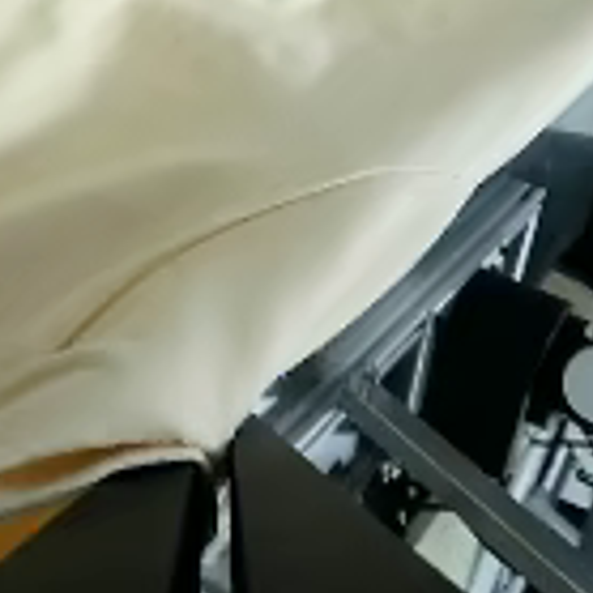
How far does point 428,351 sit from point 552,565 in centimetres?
22.1

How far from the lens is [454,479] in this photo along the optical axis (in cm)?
56.1

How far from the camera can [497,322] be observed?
0.733 m

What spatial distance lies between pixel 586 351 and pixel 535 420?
0.071 m

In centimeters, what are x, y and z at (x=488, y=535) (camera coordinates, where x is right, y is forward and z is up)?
(10.0, 55.0, -12.6)

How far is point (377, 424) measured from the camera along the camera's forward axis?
1.938ft

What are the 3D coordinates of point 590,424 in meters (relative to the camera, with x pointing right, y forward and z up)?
(0.194, 0.696, -0.085)

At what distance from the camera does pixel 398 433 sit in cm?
58.2

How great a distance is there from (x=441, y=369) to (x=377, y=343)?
11.7 cm

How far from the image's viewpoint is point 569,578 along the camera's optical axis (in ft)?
1.744

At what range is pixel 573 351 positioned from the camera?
0.707 metres

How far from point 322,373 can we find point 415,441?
0.068 metres

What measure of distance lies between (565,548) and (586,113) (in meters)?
0.567

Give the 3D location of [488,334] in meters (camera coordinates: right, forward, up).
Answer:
(0.134, 0.734, -0.027)

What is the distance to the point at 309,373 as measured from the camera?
0.603m

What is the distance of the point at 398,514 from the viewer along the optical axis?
82.0 centimetres

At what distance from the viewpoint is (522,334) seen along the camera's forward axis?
0.725 metres
